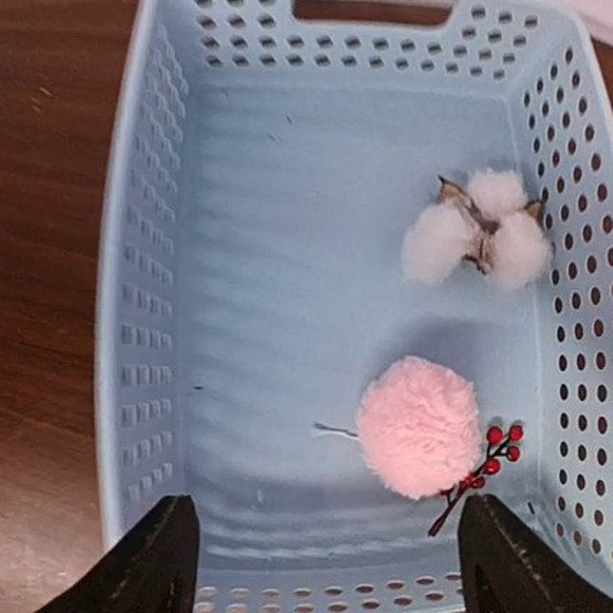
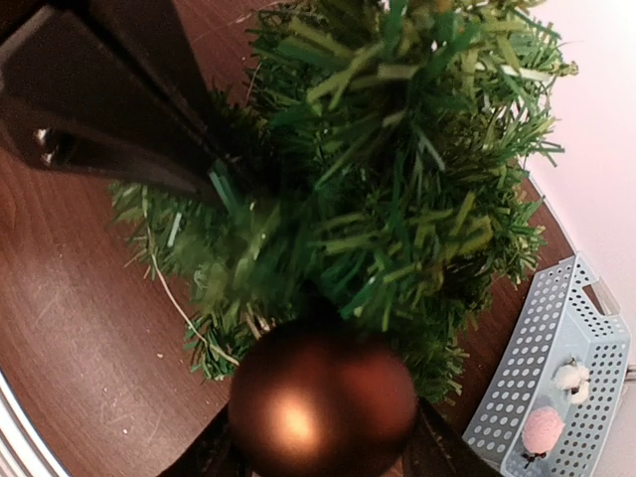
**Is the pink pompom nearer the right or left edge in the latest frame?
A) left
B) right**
B

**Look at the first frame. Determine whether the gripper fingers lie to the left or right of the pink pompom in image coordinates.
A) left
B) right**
A

